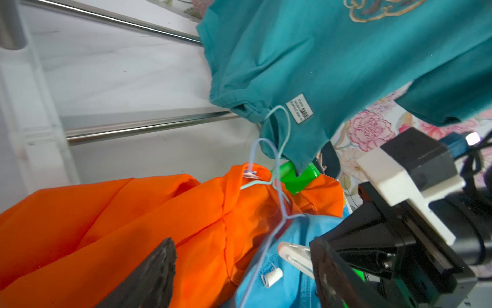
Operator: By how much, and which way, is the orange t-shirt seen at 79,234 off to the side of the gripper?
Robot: Left by 4.2in
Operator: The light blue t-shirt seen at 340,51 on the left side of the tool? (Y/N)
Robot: N
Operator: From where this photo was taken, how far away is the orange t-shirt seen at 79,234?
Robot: 4.4in
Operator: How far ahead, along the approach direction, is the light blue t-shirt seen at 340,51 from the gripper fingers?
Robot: 9.7in
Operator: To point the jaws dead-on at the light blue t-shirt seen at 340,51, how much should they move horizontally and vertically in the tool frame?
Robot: Right by 6.0in / up by 3.7in
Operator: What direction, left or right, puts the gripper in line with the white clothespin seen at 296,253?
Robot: Right
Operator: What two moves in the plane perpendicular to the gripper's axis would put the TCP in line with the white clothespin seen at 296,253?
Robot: Right by 2.0in / down by 2.8in
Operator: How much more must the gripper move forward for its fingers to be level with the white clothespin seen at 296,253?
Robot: 1.7in
